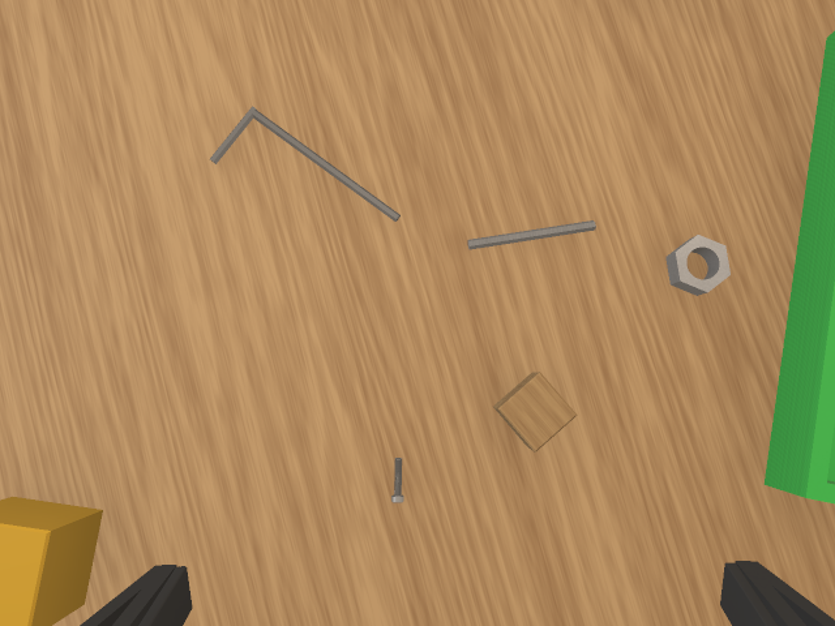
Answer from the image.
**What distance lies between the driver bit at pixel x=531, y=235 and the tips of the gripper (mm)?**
Distance is 153 mm.

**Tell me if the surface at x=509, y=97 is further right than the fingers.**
Yep

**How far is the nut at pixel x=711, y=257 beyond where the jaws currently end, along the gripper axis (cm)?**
Estimated 13.9 cm.

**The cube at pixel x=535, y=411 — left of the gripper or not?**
Nope

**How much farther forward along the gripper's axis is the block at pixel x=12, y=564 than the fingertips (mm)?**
Around 69 mm forward.

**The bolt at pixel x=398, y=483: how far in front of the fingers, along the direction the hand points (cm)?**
10.8 cm.

